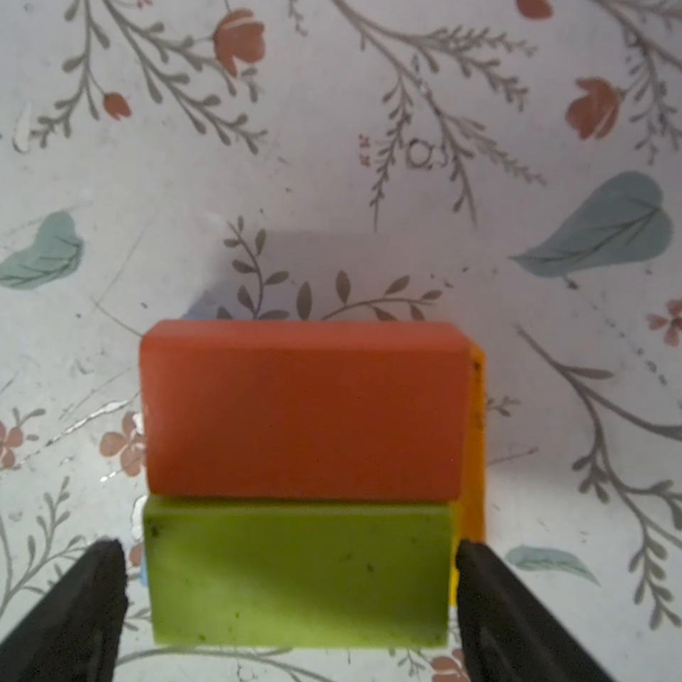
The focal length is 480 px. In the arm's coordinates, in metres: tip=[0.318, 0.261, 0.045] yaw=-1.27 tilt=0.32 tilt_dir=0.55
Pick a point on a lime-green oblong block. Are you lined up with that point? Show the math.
Lime-green oblong block: pixel (293, 571)
Going straight down, the gripper lands at: (286, 571)
Offset right in the picture ≈ 0.002 m
Offset up in the picture ≈ 0.002 m
Picture right, in the arm's axes = (cos(yaw), sin(yaw)) = (cos(-1.27), sin(-1.27)) = (0.296, -0.955)
Picture up, in the arm's axes = (-sin(yaw), cos(yaw)) = (0.955, 0.296)
Move = offset right * picture right + offset up * picture up = 0.002 * (0.296, -0.955) + 0.002 * (0.955, 0.296) = (0.003, -0.001) m
Target = tip + move = (0.318, 0.261) + (0.003, -0.001) = (0.321, 0.260) m
Length of the move = sqrt(0.003^2 + (-0.001)^2) = 0.003 m
Lined up (within 0.02 m)? 0.003 < 0.02, so yes
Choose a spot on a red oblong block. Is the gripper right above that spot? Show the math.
Red oblong block: pixel (303, 409)
Going straight down, the gripper lands at: (286, 571)
Offset right in the picture ≈ 0.004 m
Offset up in the picture ≈ 0.033 m
Picture right, in the arm's axes = (cos(yaw), sin(yaw)) = (cos(-1.27), sin(-1.27)) = (0.296, -0.955)
Picture up, in the arm's axes = (-sin(yaw), cos(yaw)) = (0.955, 0.296)
Move = offset right * picture right + offset up * picture up = 0.004 * (0.296, -0.955) + 0.033 * (0.955, 0.296) = (0.033, 0.006) m
Target = tip + move = (0.318, 0.261) + (0.033, 0.006) = (0.351, 0.267) m
Length of the move = sqrt(0.033^2 + 0.006^2) = 0.034 m
Lined up (within 0.02 m)? 0.034 >= 0.02, so no
